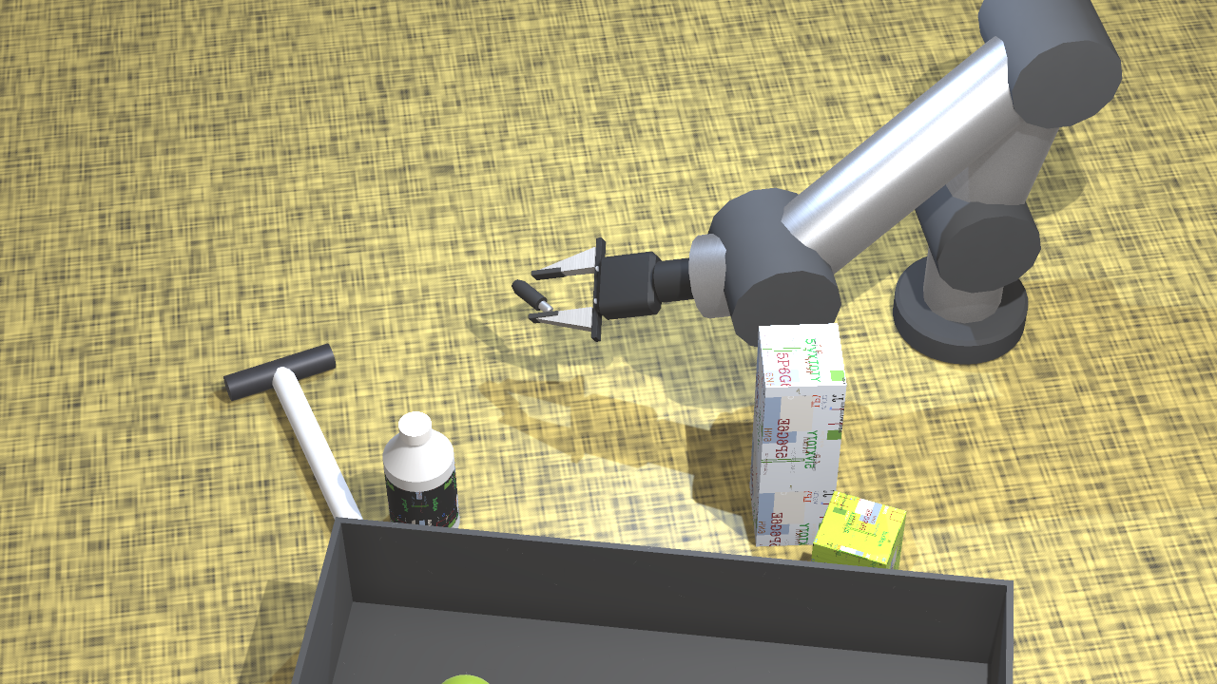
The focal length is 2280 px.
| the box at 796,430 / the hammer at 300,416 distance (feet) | 1.7 |
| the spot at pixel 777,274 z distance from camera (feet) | 6.8 |
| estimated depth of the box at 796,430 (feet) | 6.7 |
